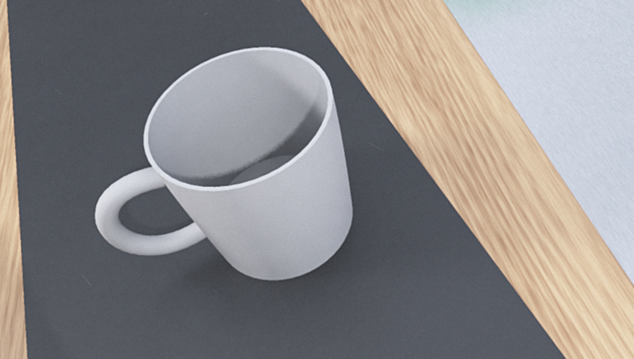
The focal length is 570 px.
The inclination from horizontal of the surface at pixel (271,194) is 89 degrees.
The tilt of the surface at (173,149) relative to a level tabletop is 88 degrees.
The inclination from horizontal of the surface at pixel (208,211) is 88 degrees.
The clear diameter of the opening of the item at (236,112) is 81 mm.
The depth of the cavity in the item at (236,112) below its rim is 73 mm.
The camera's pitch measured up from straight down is 40 degrees.
